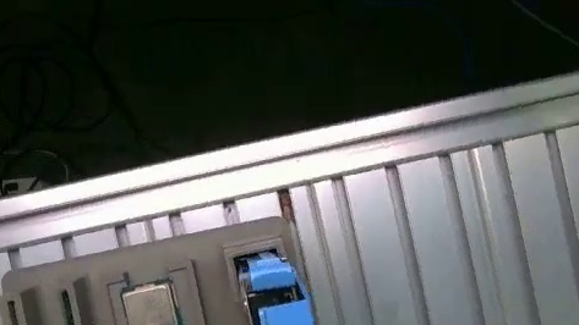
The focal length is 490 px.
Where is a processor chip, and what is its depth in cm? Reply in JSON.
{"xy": [151, 306], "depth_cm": 32.8}
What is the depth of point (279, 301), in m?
0.19
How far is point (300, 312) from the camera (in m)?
0.19
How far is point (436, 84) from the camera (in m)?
1.19
